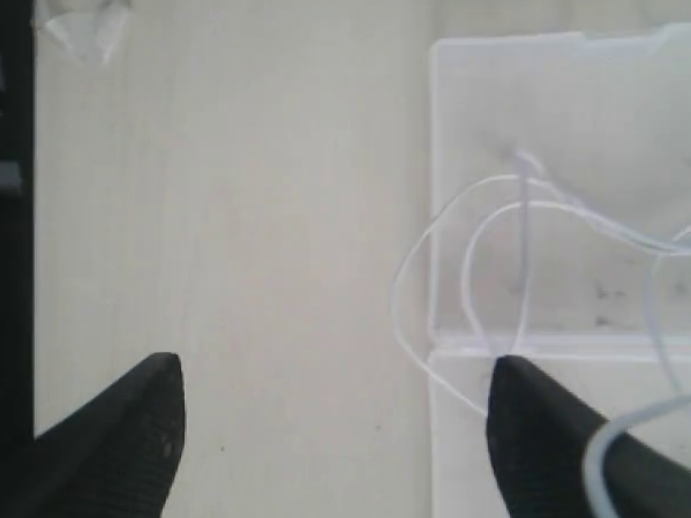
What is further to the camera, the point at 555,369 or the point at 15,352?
the point at 15,352

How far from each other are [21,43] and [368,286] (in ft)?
0.555

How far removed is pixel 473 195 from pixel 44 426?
18.2cm

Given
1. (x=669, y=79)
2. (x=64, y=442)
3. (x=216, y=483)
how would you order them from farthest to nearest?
(x=216, y=483)
(x=669, y=79)
(x=64, y=442)

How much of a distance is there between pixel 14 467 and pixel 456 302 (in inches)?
5.57

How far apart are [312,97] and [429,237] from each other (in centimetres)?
6.5

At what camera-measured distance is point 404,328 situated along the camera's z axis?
0.195m

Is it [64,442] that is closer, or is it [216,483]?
[64,442]

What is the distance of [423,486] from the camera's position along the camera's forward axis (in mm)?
194

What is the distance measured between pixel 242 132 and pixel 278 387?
93 millimetres

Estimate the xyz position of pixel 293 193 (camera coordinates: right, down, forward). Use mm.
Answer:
(-19, -24, 202)

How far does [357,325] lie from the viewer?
19.8cm

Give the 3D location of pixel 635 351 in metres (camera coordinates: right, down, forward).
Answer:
(0.090, 0.029, 0.182)

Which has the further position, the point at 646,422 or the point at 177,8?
the point at 177,8

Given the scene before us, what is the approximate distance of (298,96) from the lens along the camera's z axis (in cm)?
20.2

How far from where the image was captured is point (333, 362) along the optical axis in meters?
0.200

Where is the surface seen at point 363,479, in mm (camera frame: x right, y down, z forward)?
(6, 75, 198)

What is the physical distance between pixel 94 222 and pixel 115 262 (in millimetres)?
18

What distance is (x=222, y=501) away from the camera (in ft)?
0.679

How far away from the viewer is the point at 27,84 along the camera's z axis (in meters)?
0.223

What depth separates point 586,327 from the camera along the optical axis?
0.184 meters

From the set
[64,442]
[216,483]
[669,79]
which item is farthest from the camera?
[216,483]

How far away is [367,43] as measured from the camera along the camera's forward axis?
0.197 m
